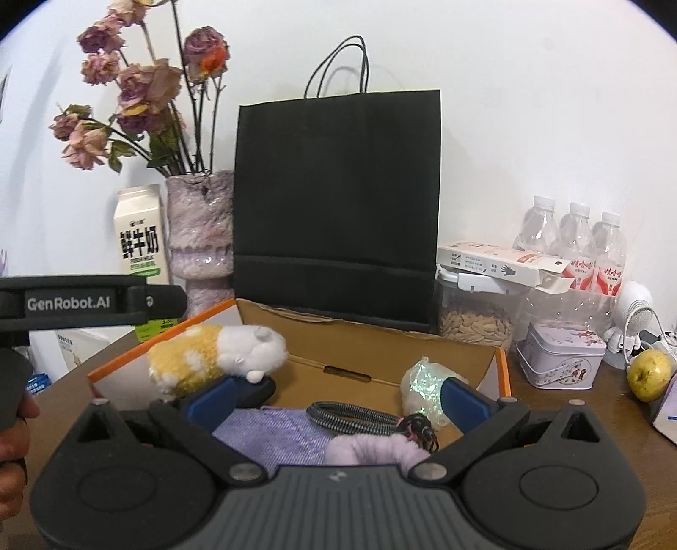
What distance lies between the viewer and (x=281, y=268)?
38.4 cm

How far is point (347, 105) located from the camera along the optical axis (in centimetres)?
29.9

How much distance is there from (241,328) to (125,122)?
297mm

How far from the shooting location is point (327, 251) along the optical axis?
362 millimetres

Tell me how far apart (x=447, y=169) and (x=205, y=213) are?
0.338 metres

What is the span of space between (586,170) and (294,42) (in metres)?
0.495

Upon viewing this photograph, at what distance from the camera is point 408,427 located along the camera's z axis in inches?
8.29

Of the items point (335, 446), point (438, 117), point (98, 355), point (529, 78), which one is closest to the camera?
point (335, 446)

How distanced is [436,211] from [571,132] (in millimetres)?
291

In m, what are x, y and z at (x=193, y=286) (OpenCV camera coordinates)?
(-0.217, -0.027, 0.431)

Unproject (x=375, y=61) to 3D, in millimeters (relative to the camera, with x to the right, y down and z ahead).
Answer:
(52, -360, 359)

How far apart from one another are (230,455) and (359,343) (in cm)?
29.1

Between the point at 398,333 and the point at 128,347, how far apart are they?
0.399m

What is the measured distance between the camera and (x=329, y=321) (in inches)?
13.94

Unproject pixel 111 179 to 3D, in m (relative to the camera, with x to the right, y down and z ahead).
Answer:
(-0.525, -0.289, 0.540)

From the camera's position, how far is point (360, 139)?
30.7 centimetres

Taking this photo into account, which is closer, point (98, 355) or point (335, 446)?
point (335, 446)

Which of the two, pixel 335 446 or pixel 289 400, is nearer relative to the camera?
pixel 335 446

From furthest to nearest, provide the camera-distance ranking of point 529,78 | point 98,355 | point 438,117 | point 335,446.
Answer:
point 98,355 → point 529,78 → point 438,117 → point 335,446

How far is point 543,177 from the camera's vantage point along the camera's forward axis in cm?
35.9

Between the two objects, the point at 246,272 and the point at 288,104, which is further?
the point at 246,272

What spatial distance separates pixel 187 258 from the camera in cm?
39.6

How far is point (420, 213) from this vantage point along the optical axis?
0.312m
